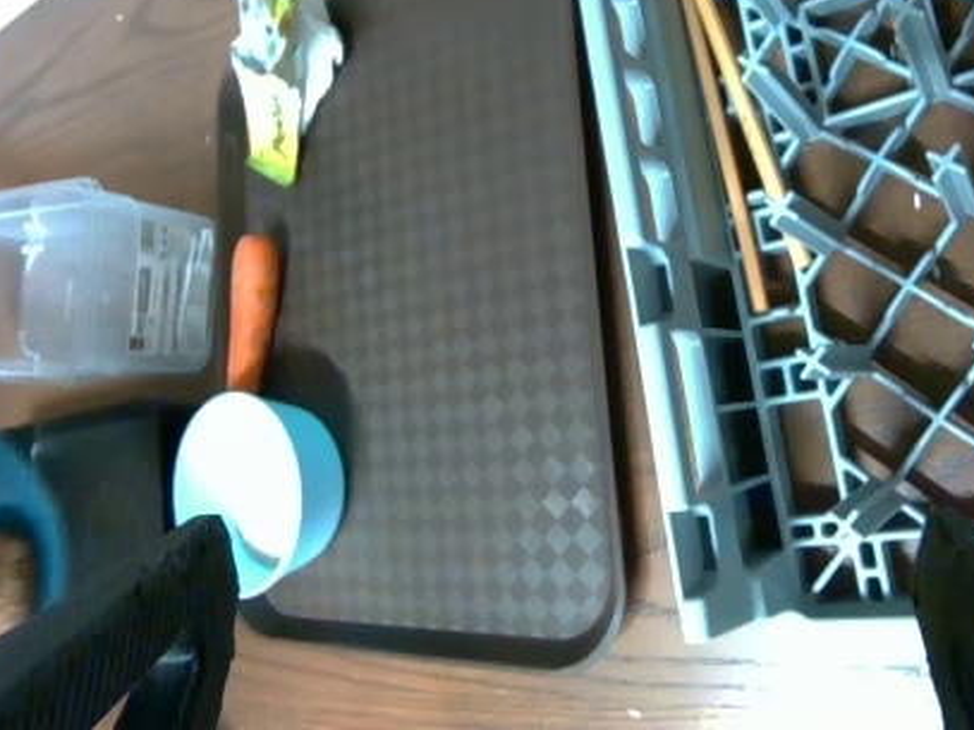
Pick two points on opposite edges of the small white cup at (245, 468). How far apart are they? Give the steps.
Actual size ≈ 11.7 cm
Edge pixels: (198, 412), (317, 553)
Apparent size = sqrt((317 - 198)^2 + (553 - 412)^2) = 185 px
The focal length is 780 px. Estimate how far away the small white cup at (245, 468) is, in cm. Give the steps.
Distance = focal length * actual size / apparent size = 780 * 11.7 / 185 = 49.3 cm
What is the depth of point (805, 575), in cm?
32.6
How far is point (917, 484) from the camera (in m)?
0.316
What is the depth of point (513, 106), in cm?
44.1
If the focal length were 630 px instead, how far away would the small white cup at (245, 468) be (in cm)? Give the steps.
Distance = focal length * actual size / apparent size = 630 * 11.7 / 185 = 39.8 cm
